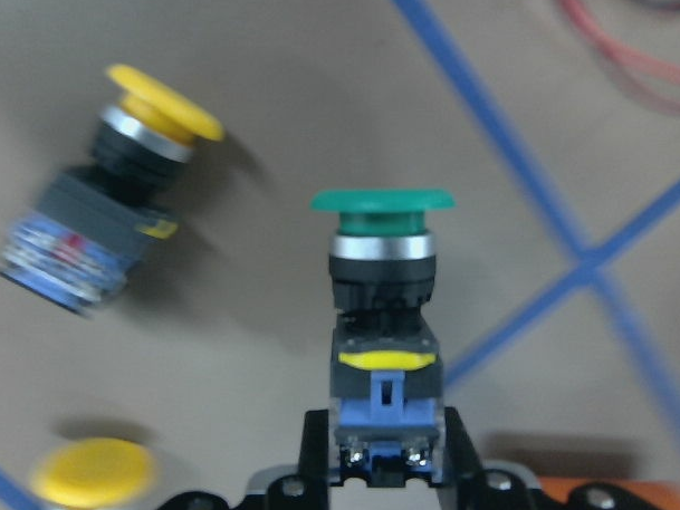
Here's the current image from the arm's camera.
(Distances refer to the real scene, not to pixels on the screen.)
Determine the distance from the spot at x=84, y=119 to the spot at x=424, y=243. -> 15.6 cm.
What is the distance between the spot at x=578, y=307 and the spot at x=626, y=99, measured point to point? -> 10.5 cm.
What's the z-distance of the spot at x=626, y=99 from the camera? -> 24.3 cm.
